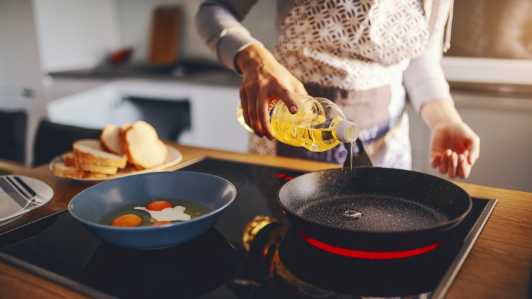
Report the longest visible dimension of the bread slice at (73,172).
Answer:
9.8 centimetres
Need to know how long the blue bowl is before moving on.
Answer:
22.9 centimetres
How long is the white plate at (166,166)?
Answer:
25.2 centimetres
So how far away from us is the black frying pan in this picture?
Answer:
81.8 centimetres
With the gripper opened to 6 centimetres, will the clear plastic bottle at (309,124) fit between the fingers? Return a boolean.
Answer:
False
Say which is more distant from the camera: the blue bowl or the white plate at (166,166).
Answer:
The white plate
The clear plastic bottle at (309,124) is how far from the camera?
Answer:
89.1 centimetres
